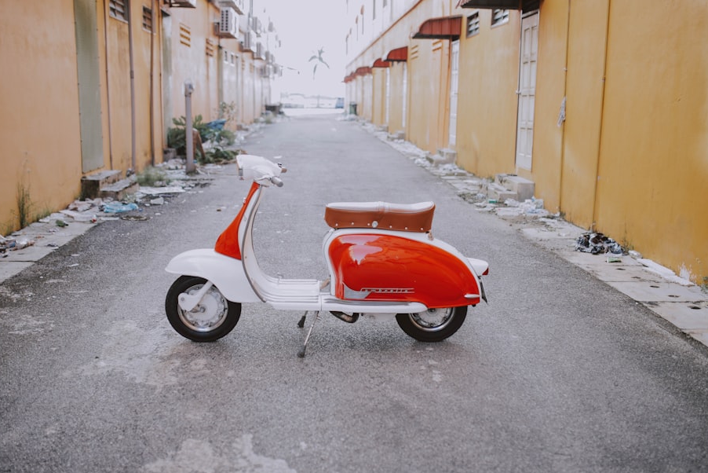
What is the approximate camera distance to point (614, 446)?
3139 millimetres

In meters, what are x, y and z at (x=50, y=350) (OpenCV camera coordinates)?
(-1.82, 0.68, 4.23)

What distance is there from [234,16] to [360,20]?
22949 mm

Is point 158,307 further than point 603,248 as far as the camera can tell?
No

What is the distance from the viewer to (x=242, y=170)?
168 inches

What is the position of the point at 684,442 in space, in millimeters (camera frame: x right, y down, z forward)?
(1487, 928, 3171)

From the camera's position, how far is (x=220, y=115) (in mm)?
22725

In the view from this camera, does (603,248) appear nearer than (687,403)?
No

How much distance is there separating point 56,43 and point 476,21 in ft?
26.7

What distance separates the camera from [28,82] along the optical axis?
770cm

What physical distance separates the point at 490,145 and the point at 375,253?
8.87 meters

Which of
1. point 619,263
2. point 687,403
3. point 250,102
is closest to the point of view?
point 687,403

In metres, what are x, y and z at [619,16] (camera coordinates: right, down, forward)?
(2.73, -2.26, 7.23)

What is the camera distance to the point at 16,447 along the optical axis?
10.1 ft

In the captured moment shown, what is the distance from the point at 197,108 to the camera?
19.0m

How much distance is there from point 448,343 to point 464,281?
438 mm

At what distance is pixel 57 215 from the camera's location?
27.7 feet

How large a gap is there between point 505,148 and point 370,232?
7.93m

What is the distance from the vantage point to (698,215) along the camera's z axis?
5679 mm

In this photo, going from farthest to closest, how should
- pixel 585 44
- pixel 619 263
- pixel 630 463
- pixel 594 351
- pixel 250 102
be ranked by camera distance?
pixel 250 102 > pixel 585 44 > pixel 619 263 > pixel 594 351 > pixel 630 463

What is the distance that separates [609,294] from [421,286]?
6.88ft

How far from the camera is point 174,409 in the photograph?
137 inches

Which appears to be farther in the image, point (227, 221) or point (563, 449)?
point (227, 221)
